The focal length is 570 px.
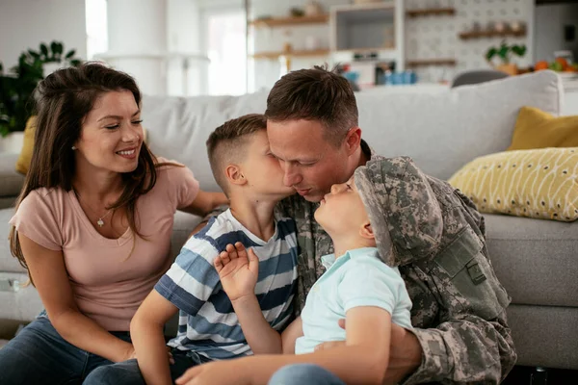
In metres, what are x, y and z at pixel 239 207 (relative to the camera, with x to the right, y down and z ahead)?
(-0.11, 0.03, 1.29)

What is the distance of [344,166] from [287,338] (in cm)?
39

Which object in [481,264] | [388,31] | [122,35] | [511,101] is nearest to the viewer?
[481,264]

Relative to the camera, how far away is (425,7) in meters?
7.83

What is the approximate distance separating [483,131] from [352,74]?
3.47 meters

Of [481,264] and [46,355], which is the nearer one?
[481,264]

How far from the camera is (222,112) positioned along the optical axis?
246cm

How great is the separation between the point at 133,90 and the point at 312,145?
0.58 metres

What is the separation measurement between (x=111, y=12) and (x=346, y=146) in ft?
15.2

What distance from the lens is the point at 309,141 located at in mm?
1185

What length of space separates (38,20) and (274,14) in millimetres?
3666

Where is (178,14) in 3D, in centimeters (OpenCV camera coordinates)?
(-164, -264, 842)

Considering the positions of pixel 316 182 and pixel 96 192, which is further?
pixel 96 192

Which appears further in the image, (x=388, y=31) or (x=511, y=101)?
(x=388, y=31)

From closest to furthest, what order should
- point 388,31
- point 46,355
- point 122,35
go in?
1. point 46,355
2. point 122,35
3. point 388,31

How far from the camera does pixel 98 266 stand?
142cm

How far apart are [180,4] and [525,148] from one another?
7391 mm

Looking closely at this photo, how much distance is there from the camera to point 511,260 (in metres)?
1.58

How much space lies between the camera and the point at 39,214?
1.38 m

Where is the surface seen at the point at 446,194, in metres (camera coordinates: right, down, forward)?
(0.32, 0.00, 1.15)

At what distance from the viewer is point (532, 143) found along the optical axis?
2.02 metres

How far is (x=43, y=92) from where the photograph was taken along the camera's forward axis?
1.42m

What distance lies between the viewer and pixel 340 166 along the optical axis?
4.07 feet
